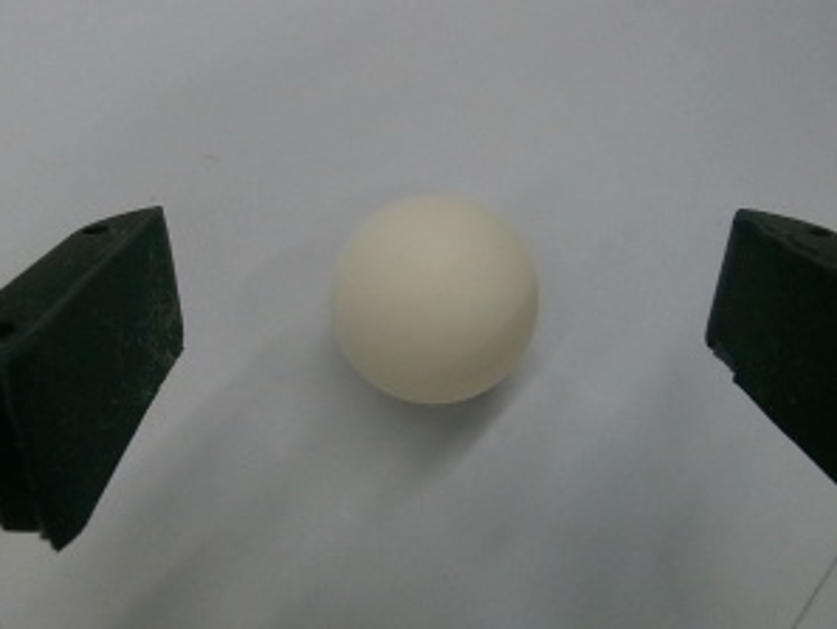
From the viewpoint of this photo, the plain cream ball is 10 centimetres away.
The breadth of the plain cream ball is about 4 centimetres.
